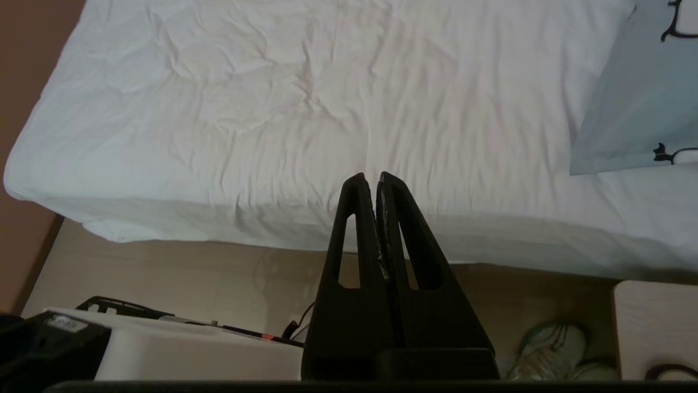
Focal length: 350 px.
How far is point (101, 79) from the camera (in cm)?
104.1
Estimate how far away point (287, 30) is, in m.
0.773
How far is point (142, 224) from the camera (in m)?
1.030
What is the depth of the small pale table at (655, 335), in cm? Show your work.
Real size ≈ 9.5 cm
Opposite edges: (655, 283), (655, 365)
Size in pixels = 365 − 283 = 82 px
Distance = focal length × real size ÷ size in pixels = 350 × 9.5 ÷ 82 = 40.5 cm
